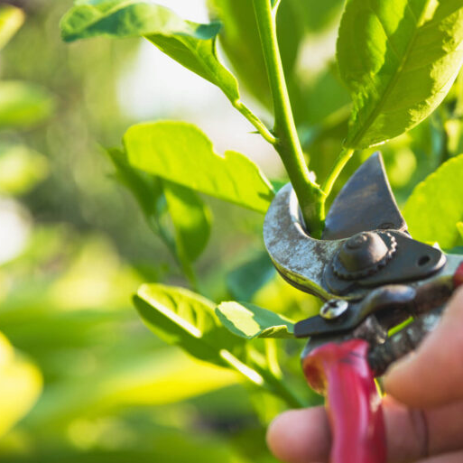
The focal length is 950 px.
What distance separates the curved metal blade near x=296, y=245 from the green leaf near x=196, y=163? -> 4.6 cm
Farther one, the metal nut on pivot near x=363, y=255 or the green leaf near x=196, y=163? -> the green leaf
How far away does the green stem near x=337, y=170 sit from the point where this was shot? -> 27.0 cm
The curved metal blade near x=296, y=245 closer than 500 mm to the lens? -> yes
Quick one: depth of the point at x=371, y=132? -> 26.4 cm
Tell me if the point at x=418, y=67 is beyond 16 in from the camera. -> no
